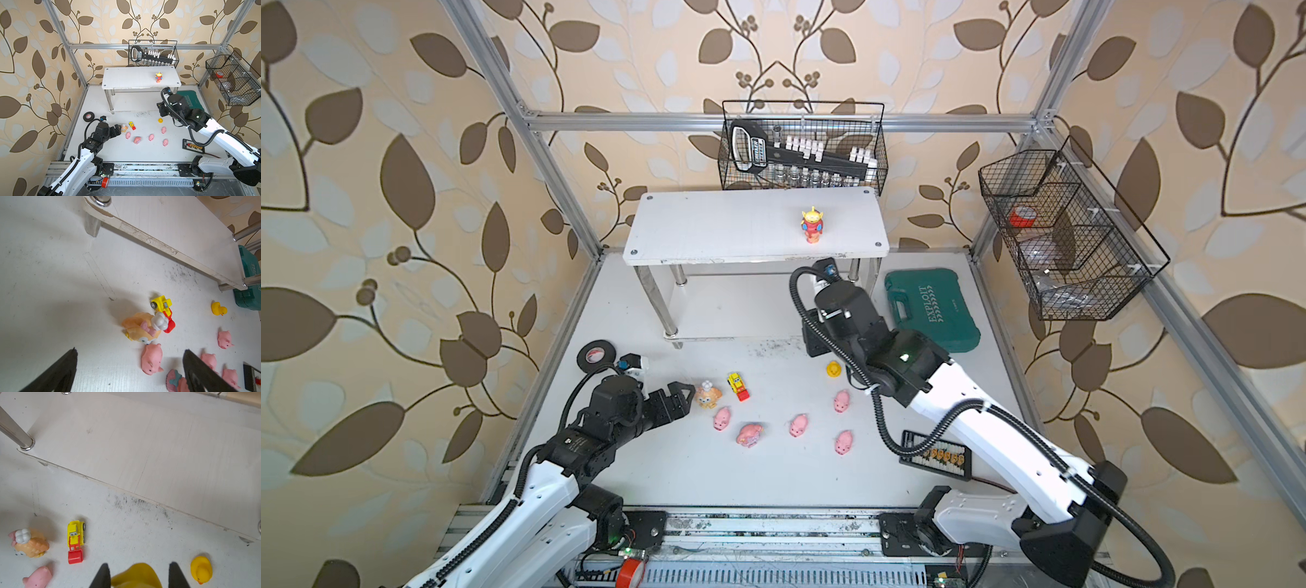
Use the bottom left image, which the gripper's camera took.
the yellow duck at (201,569) est. width: 35 millimeters
range to the yellow duck at (201,569): 263 millimeters
